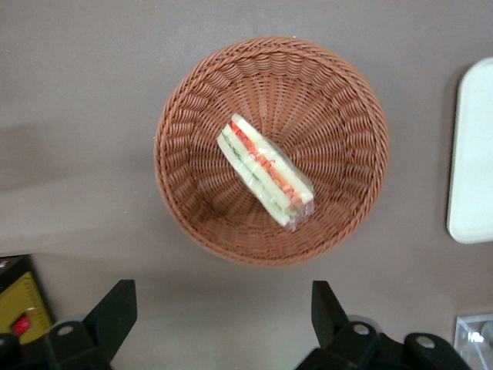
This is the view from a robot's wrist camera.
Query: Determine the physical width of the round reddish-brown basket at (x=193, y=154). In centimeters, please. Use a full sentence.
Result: Edge to edge, the round reddish-brown basket at (x=193, y=154) spans 28.7 cm.
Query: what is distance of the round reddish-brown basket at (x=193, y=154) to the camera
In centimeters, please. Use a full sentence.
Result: Measured from the camera, the round reddish-brown basket at (x=193, y=154) is 41.0 cm away.
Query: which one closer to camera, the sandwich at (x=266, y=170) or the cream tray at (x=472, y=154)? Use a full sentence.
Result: Comparing how far the sandwich at (x=266, y=170) and the cream tray at (x=472, y=154) are from the camera, the nearer is the sandwich.
